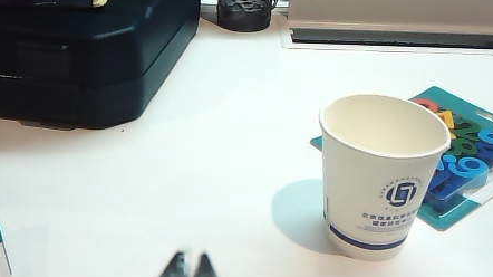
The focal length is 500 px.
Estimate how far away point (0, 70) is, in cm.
42.7
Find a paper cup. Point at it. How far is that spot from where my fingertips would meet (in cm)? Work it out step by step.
Where the fingertips would meet: pixel (189, 273), depth ≈ 9.5 cm
Paper cup: pixel (382, 174), depth ≈ 28.1 cm
Ahead = object depth − fingertip depth = 28.1 − 9.5 = 18.6 cm
Right of the fingertips ≈ 8.8 cm
Down from the fingertips ≈ 2.0 cm
Distance = √(ahead² + right² + down²) = √(18.6² + 8.8² + 2.0²) = 20.7 cm
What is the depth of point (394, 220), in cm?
30.0
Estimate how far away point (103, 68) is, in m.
0.417
